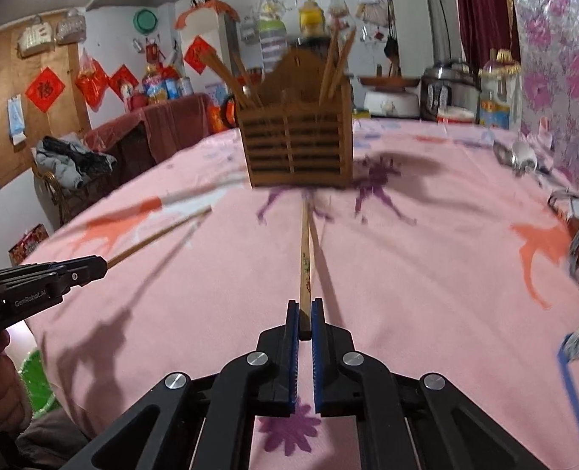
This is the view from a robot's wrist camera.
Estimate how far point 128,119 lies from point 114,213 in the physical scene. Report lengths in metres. Approximately 1.575 meters.
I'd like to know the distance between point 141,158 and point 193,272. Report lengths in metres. 2.397 meters
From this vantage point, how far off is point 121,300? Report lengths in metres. Roughly 0.203 meters from the viewpoint.
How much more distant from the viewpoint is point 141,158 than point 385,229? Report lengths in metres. Point 141,158 sits 1.860 meters further back.
